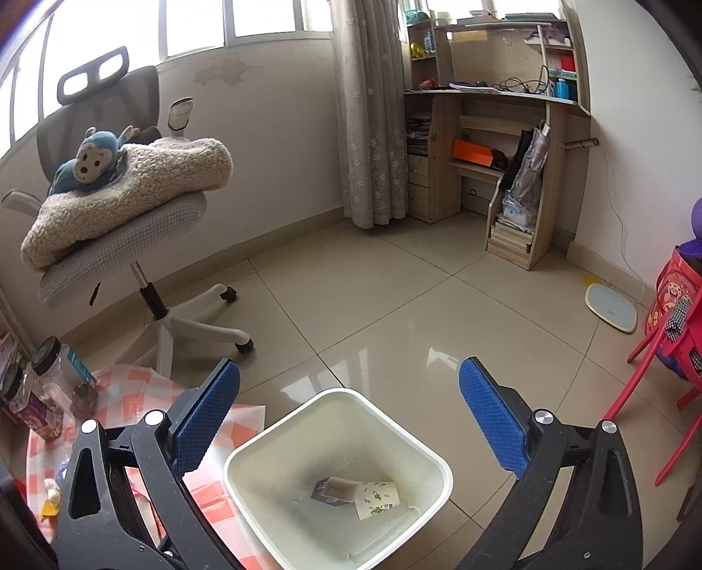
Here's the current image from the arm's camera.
### Calculate the distance from the spot at pixel <445, 477> to the spot at pixel <457, 285>.
(A) 169.5 cm
(B) 755.1 cm
(C) 80.3 cm
(D) 357.7 cm
(C) 80.3 cm

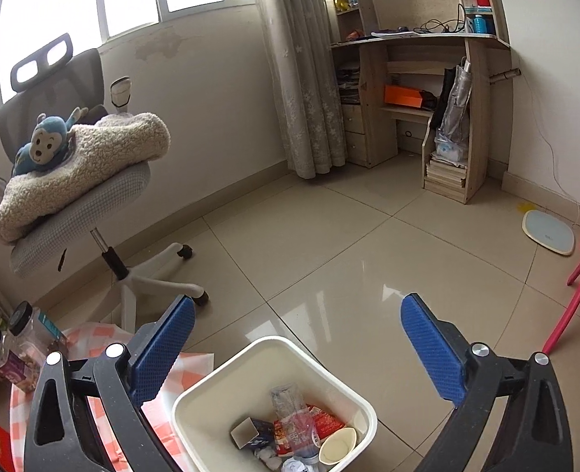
### Calculate the distance from the spot at pixel <342, 360> to the spot at pixel <175, 56>.
(A) 91.5 cm
(B) 139.5 cm
(B) 139.5 cm

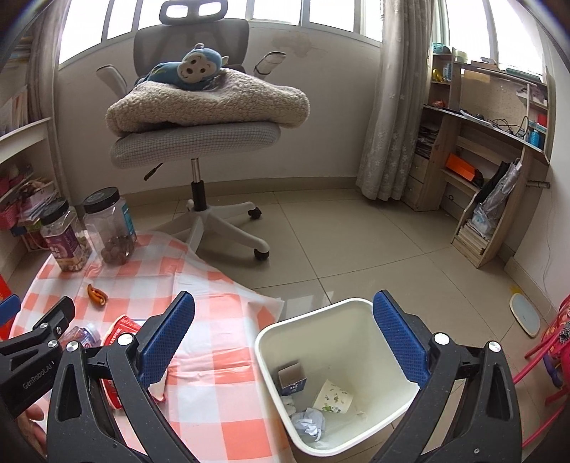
### Calculate the distance from the spot at pixel <277, 127> to the spot at pixel <305, 70>.
(A) 79.8 cm
(B) 160.1 cm
(C) 113.0 cm
(A) 79.8 cm

